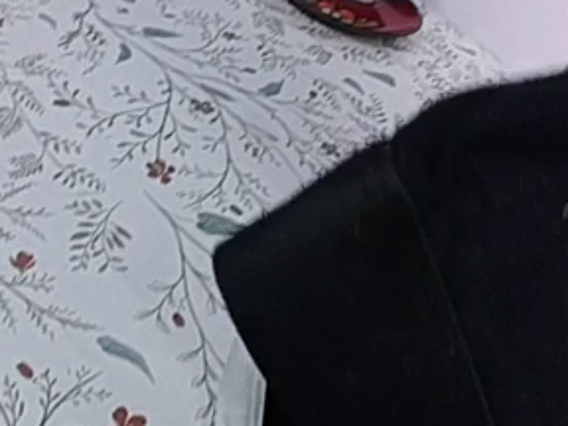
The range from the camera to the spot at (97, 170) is 37 cm.
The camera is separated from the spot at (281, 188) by 41 cm.
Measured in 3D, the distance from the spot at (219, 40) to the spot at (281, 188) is 16 cm.
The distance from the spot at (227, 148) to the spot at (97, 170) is 9 cm.
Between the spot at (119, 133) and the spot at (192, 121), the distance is 5 cm.
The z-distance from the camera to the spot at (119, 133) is 39 cm.
